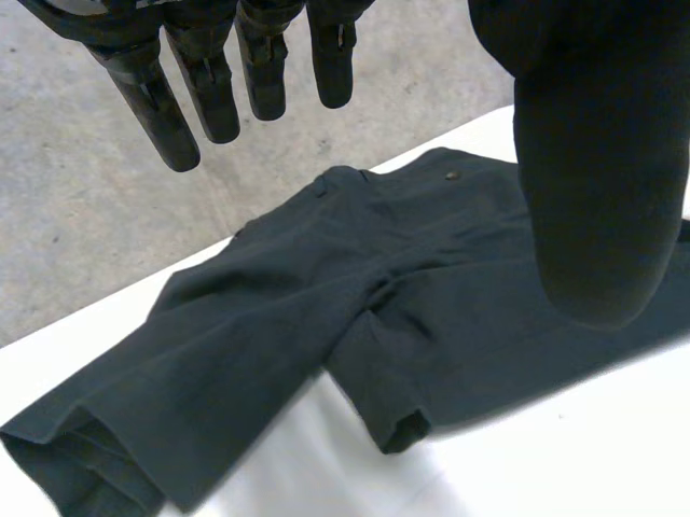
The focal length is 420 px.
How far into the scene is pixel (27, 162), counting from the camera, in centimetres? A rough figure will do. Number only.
52
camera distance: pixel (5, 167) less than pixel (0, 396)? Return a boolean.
false
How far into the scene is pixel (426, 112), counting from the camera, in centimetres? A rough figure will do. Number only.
81
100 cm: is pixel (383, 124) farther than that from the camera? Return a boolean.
false
